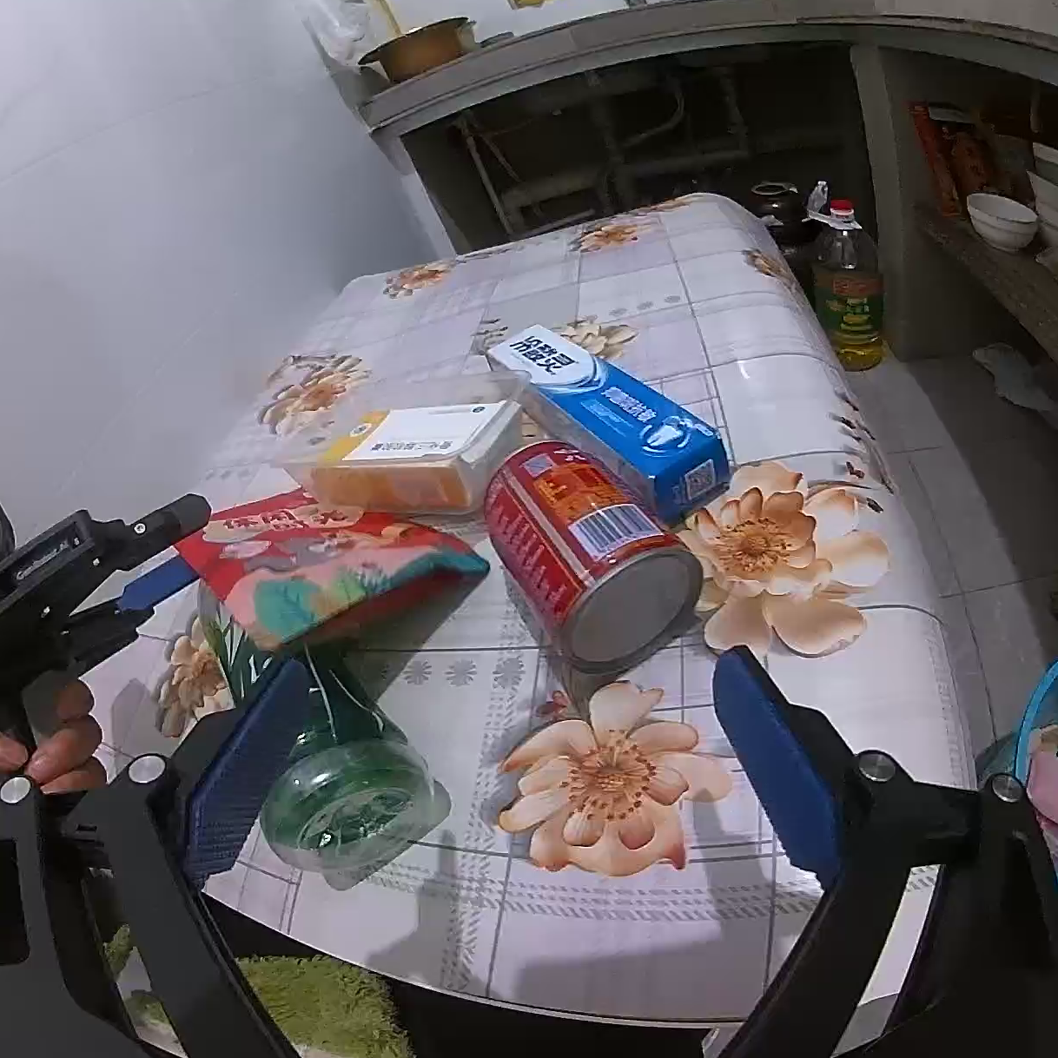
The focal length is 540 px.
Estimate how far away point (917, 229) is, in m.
0.649
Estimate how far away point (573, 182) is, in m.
1.363
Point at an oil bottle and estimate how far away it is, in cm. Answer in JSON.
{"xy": [847, 255], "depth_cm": 76.3}
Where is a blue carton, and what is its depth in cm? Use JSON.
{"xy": [664, 452], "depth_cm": 24.2}
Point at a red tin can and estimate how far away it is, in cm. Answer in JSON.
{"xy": [605, 577], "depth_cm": 17.5}
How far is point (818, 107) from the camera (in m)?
0.915
